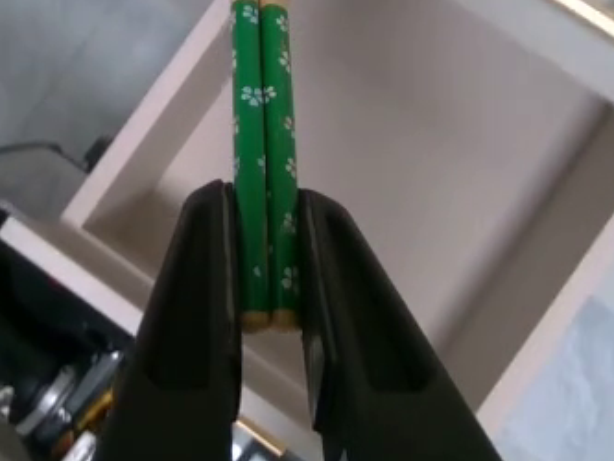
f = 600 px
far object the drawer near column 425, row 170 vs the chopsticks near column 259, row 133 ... The drawer.
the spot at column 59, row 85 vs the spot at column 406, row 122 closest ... The spot at column 406, row 122.
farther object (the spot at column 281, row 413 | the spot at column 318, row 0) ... The spot at column 318, row 0.
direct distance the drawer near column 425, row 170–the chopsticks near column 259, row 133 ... 50.2 cm.
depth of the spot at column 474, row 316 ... 60.9 cm.
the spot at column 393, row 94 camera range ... 62.2 cm.
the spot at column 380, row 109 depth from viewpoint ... 61.9 cm.
